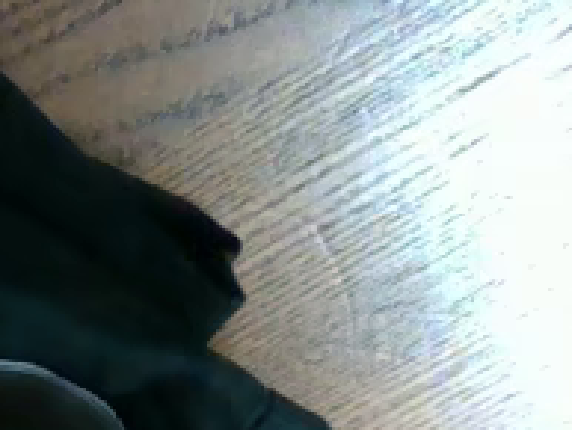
How long would a straight line from the point at column 120, row 363 to the point at column 286, row 348 be, in cm? Tell me briefly.
Just about 3.2cm.

The point at column 529, row 217 to the point at column 363, row 96, how far, in cm? Tell me briefly.
Best guess: 4.2cm.

Ranking the point at column 529, row 217 and the point at column 200, row 152 by distance from the camera, which comes out farther? Tell me briefly.
the point at column 529, row 217

